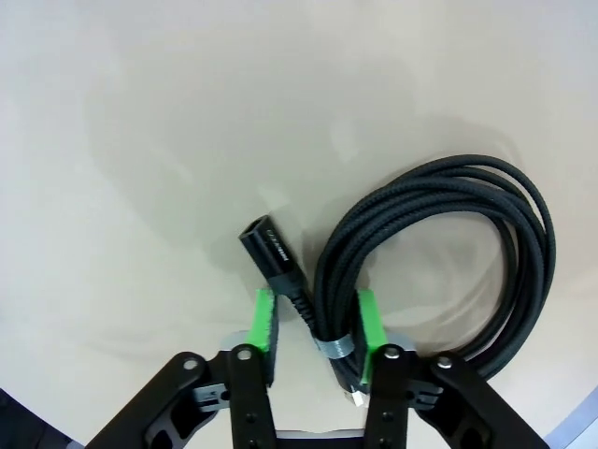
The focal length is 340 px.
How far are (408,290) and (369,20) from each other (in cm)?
12.1

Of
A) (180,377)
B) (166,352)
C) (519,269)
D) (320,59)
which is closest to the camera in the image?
(180,377)

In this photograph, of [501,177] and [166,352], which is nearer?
[501,177]

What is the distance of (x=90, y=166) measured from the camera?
0.134 metres

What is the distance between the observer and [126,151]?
13.2 centimetres

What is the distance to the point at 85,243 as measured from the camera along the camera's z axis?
148 mm

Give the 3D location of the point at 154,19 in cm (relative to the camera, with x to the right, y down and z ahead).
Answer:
(-6.0, -8.9, 11.2)

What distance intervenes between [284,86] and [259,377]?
4.09 inches

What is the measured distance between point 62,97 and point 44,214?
6.2cm

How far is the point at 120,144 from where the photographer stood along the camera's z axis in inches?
5.16

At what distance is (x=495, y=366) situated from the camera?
154mm

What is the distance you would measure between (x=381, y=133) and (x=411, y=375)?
0.091m

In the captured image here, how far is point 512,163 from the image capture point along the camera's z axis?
0.132 metres

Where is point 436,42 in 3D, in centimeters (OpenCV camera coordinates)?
(5.6, -7.8, 11.5)

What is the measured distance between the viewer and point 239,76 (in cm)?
12.2

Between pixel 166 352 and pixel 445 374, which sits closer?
pixel 445 374

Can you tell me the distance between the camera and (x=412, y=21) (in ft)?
0.369

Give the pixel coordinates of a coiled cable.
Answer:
(448, 253)
